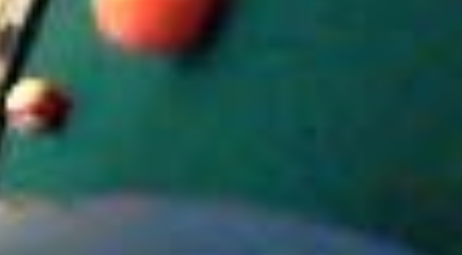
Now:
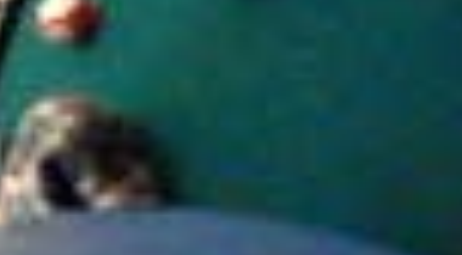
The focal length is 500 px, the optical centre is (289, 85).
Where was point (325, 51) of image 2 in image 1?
[259, 132]
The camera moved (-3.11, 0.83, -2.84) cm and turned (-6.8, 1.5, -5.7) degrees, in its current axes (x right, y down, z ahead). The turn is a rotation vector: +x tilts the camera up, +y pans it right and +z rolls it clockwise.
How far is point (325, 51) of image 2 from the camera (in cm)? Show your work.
Same point in image 1: (259, 132)
Lens distortion: small
Without the rotation = (259, 132) rotated by (6.8, -1.5, 5.7) degrees = (244, 69)
Shift in x = 244 - 325 = -81 px
Pixels from centre = 244 - 289 = -45 px
Depth = (focal length * move right - pixels from centre * move ahead) / shift = (500 * (-3.11) - (-45) * (-2.84)) / (-81) = (-1555 - 127.8) / (-81) = -1682.8 / (-81) = 20.8 cm
